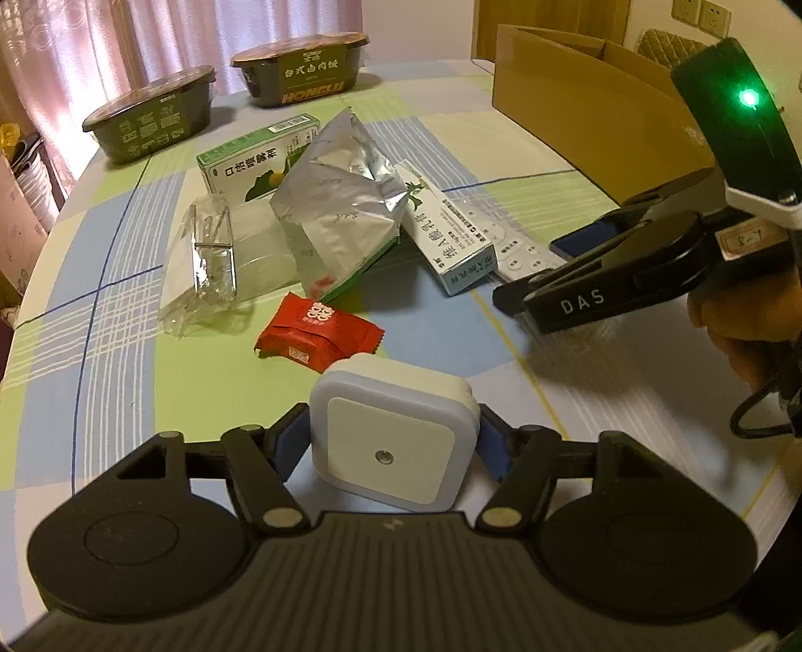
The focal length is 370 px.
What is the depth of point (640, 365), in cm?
20.4
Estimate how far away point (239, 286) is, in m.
0.234
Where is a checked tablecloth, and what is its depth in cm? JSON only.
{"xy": [502, 146], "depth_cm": 38.2}
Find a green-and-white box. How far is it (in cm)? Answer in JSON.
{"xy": [250, 160], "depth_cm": 28.9}
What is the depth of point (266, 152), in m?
0.294
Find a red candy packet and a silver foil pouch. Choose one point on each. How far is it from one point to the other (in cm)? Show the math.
Red candy packet: at (316, 331), depth ~ 20.4 cm
Silver foil pouch: at (337, 200), depth ~ 21.4 cm
Offset in the image plane ~ 7.8 cm
Depth offset = 21.4 - 20.4 = 1.0 cm
Total distance = sqrt(offset in the image plane**2 + depth offset**2) = sqrt(7.8**2 + 1.0**2) = 7.9 cm
